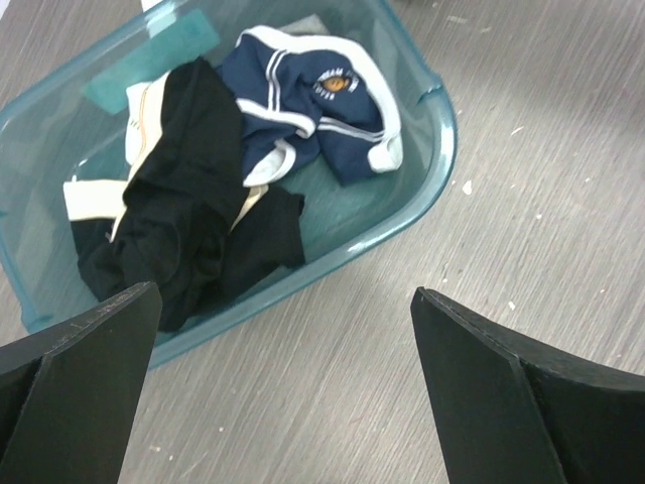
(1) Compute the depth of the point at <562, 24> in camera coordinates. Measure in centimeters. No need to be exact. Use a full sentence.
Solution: From where the picture was taken, the point at <562, 24> is about 39 centimeters away.
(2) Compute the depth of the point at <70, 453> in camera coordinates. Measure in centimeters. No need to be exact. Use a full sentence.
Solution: From where the picture was taken, the point at <70, 453> is about 9 centimeters away.
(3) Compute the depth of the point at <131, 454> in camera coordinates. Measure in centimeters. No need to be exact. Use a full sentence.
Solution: From where the picture was taken, the point at <131, 454> is about 39 centimeters away.
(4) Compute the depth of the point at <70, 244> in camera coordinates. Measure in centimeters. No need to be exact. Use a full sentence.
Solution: From where the picture was taken, the point at <70, 244> is about 40 centimeters away.
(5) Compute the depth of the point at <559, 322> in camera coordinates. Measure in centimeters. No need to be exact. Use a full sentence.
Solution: From where the picture was taken, the point at <559, 322> is about 37 centimeters away.
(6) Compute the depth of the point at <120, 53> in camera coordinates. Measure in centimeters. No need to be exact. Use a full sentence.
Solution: From where the picture was taken, the point at <120, 53> is about 35 centimeters away.
